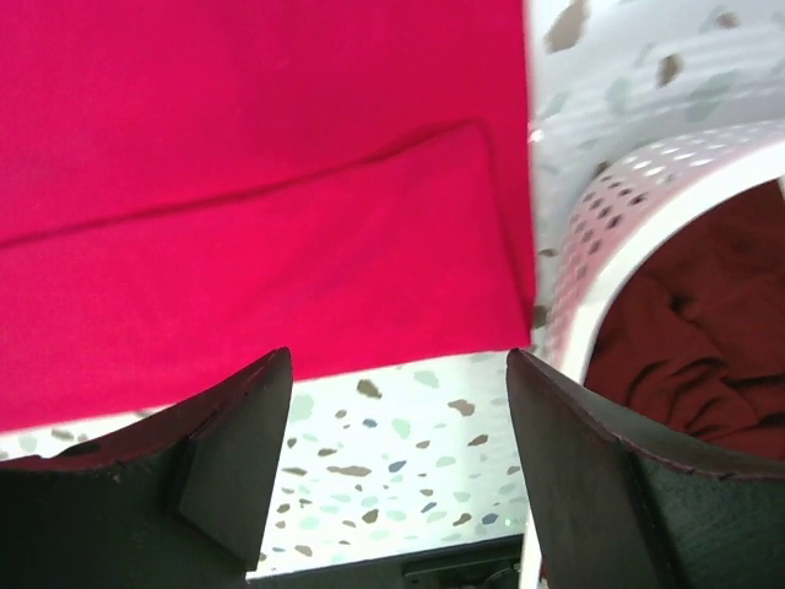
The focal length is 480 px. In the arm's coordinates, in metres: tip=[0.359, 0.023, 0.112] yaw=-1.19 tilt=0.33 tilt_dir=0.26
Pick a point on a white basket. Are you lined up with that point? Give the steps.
White basket: pixel (658, 189)
Going straight down, the gripper lands at: (391, 228)
Offset right in the picture ≈ 0.090 m
Offset up in the picture ≈ 0.041 m
Picture right, in the arm's axes = (cos(yaw), sin(yaw)) = (cos(-1.19), sin(-1.19)) = (0.372, -0.928)
Picture up, in the arm's axes = (-sin(yaw), cos(yaw)) = (0.928, 0.372)
Move = offset right × picture right + offset up × picture up = 0.090 × (0.372, -0.928) + 0.041 × (0.928, 0.372) = (0.072, -0.068) m
Goal = tip + move = (0.359, 0.023) + (0.072, -0.068) = (0.431, -0.045) m
Distance to move = √(0.072² + (-0.068)²) = 0.099 m
Lined up (within 0.02 m)? 0.099 ≥ 0.02, so no
